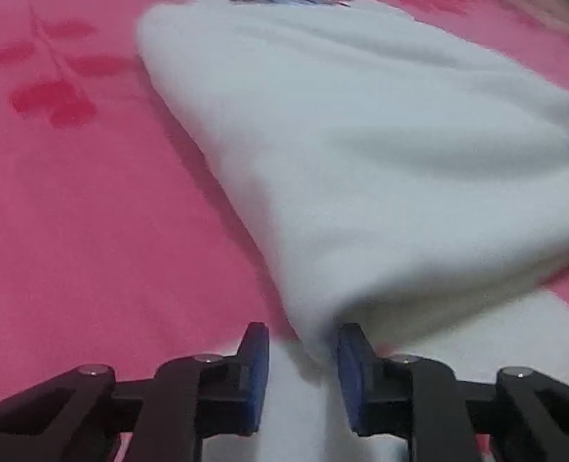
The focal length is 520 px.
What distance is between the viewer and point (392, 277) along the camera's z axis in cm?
16.3

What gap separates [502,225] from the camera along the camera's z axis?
0.663 feet

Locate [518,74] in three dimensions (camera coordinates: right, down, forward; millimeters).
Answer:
(137, -91, 275)

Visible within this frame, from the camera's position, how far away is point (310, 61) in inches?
10.60

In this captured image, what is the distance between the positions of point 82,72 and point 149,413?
31.8cm

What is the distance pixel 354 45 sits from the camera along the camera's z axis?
0.296 metres

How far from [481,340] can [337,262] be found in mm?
73

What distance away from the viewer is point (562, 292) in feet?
0.711

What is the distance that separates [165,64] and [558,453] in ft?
0.926

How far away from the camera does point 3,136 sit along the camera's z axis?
26.7 centimetres

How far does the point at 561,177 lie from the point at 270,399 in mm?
181

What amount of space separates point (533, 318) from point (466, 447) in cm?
15.6

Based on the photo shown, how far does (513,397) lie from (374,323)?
0.299ft

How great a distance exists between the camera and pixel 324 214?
0.181 m

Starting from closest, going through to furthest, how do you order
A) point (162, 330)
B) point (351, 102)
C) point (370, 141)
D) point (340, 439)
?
point (340, 439), point (162, 330), point (370, 141), point (351, 102)

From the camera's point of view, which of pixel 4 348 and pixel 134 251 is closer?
pixel 4 348

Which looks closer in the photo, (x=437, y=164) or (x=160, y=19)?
(x=437, y=164)

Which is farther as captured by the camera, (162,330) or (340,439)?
(162,330)

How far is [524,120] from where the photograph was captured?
249 mm

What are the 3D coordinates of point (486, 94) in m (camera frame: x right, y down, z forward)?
(0.111, -0.075, 0.266)

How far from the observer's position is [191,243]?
0.220m

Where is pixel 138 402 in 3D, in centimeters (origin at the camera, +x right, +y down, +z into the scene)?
(-2.7, 3.2, 9.1)

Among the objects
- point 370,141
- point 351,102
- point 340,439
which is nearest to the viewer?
point 340,439
